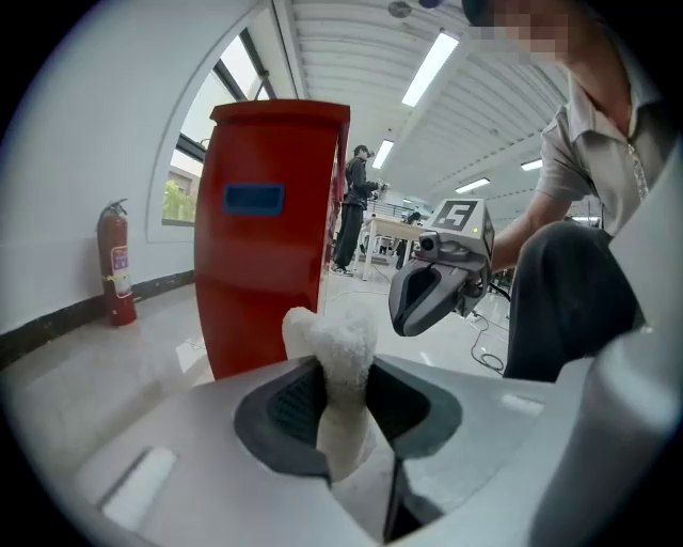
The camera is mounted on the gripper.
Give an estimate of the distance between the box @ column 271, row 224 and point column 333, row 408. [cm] 18.3 cm
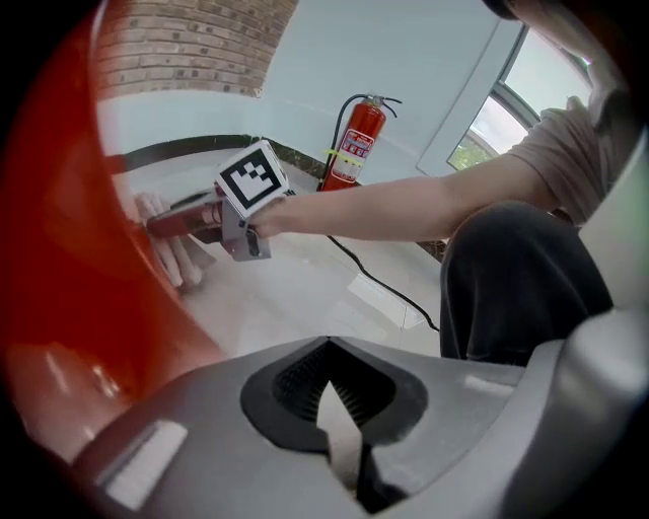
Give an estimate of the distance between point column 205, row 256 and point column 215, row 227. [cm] 16.3 cm
